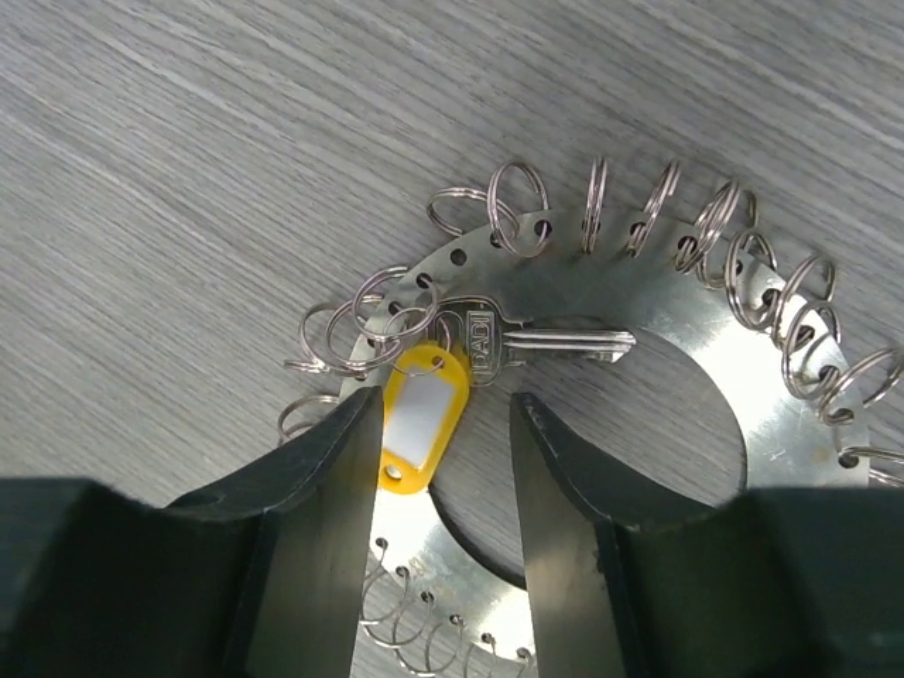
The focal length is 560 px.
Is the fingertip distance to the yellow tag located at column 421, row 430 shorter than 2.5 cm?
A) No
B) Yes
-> B) Yes
